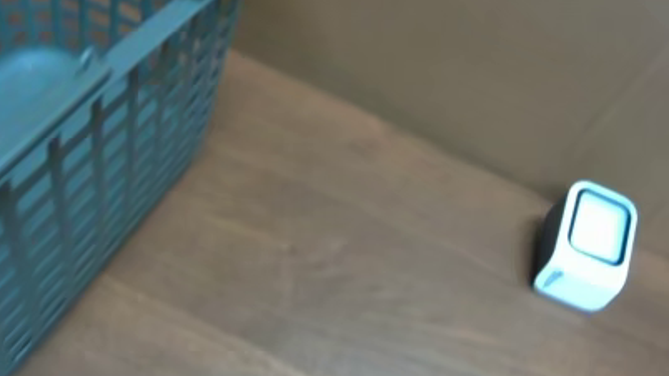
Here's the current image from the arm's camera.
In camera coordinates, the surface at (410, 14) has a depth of 655 mm.
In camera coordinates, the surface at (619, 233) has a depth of 609 mm.
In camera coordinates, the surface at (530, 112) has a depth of 672 mm.
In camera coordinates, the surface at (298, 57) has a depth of 753 mm.
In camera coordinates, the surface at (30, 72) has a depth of 603 mm.
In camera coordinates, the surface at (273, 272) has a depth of 550 mm.
